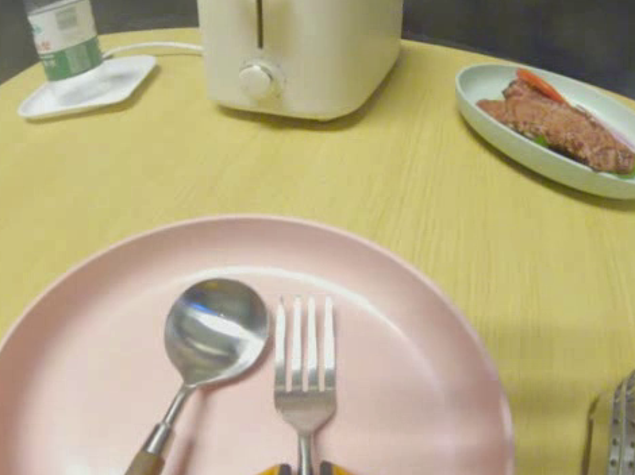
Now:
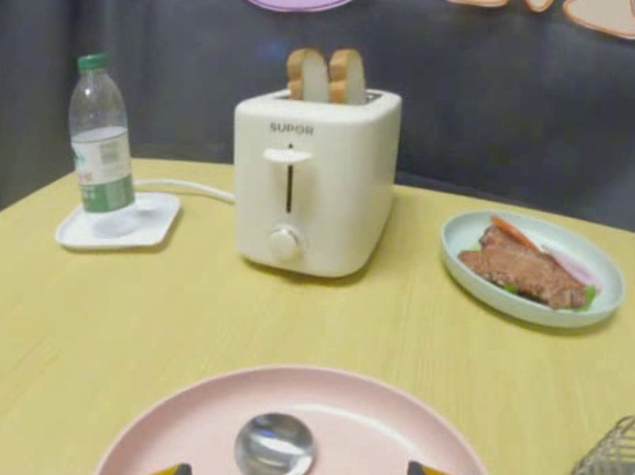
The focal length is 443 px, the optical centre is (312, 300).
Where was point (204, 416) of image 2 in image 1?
[136, 282]
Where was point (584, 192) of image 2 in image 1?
[621, 71]
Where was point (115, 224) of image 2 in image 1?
[82, 91]
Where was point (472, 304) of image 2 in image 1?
[493, 157]
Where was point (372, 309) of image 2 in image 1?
[366, 157]
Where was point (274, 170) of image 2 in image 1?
[241, 3]
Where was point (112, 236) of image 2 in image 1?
[78, 102]
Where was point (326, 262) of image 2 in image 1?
[310, 102]
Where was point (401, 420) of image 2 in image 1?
[389, 293]
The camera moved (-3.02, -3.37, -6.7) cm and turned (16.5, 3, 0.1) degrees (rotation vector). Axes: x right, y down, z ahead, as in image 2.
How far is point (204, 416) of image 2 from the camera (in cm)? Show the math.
Same point in image 1: (136, 282)
Lens distortion: too large to triangulate
Estimated depth ≈ 25.8 cm
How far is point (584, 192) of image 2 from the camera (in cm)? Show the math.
Same point in image 1: (621, 71)
Lens distortion: too large to triangulate
Estimated depth ≈ 60.2 cm
